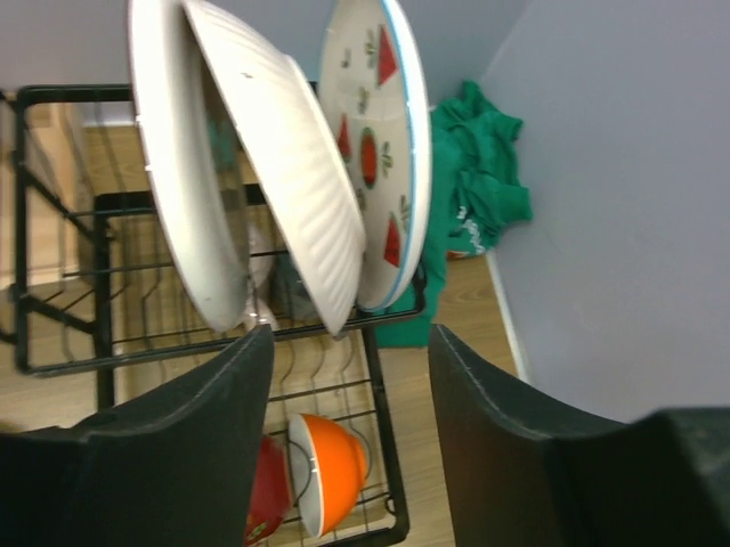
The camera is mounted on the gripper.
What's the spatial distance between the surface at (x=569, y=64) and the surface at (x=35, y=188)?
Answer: about 52.2 cm
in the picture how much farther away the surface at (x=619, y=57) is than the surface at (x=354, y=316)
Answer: about 10.5 cm
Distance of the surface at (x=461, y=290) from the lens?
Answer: about 61.3 cm
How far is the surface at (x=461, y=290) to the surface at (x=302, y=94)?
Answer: about 44.4 cm
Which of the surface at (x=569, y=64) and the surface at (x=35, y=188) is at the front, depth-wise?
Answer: the surface at (x=35, y=188)
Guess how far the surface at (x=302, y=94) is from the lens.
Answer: about 21.1 cm
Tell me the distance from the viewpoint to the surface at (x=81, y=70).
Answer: about 50.4 cm
